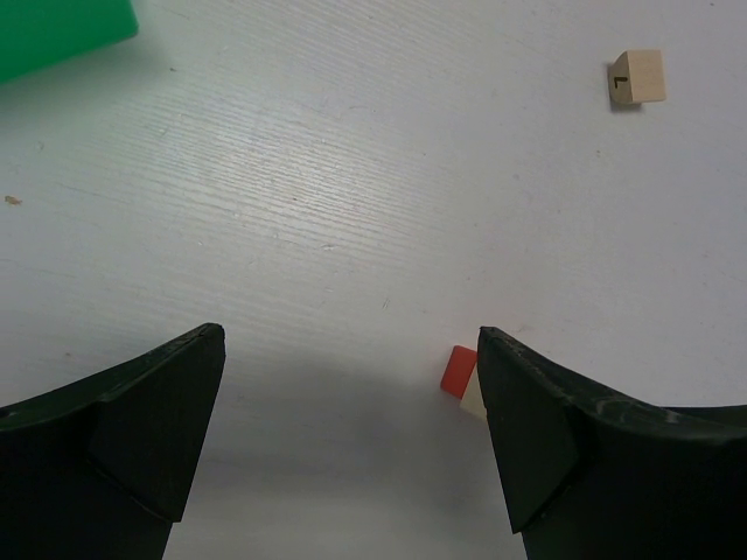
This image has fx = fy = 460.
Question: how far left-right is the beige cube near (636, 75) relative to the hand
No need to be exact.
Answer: Right: 19cm.

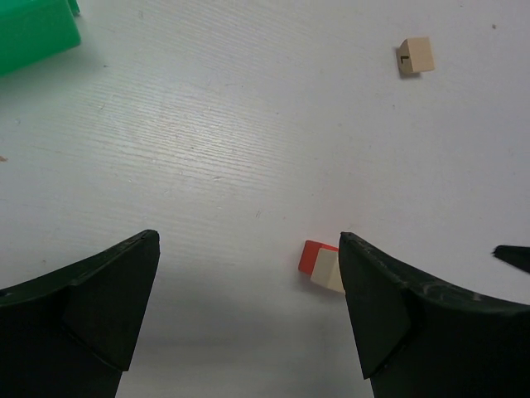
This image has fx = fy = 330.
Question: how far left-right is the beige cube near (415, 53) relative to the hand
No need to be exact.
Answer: Right: 16cm.

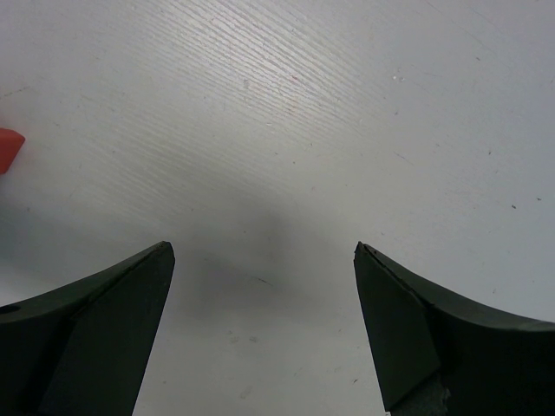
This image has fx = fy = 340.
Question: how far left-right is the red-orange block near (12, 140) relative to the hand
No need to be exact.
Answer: Left: 16cm.

